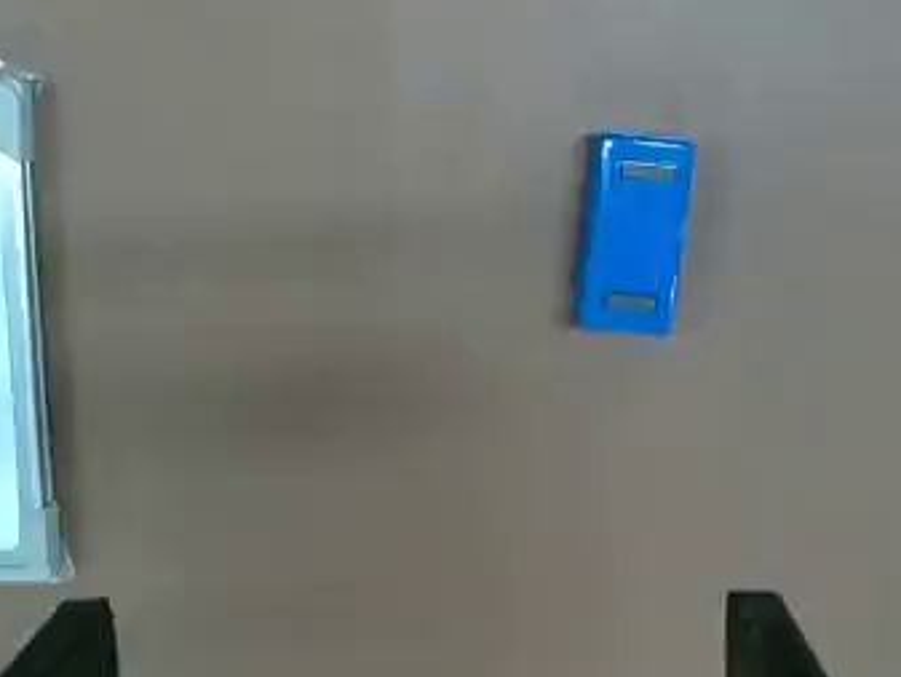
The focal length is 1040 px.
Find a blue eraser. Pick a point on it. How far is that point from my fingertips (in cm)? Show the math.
Where the fingertips would meet: at (430, 600), depth ≈ 15.6 cm
Blue eraser: at (634, 172), depth ≈ 55.6 cm
Forward = object depth − fingertip depth = 55.6 − 15.6 = 40.0 cm
Right of the fingertips ≈ 8.8 cm
Down from the fingertips ≈ -8.9 cm
Straight-line distance = √(forward² + right² + down²) = √(40.0² + 8.8² + (-8.9)²) = 41.9 cm
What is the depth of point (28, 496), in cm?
60.3
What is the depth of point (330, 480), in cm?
61.7
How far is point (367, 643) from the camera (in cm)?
63.1
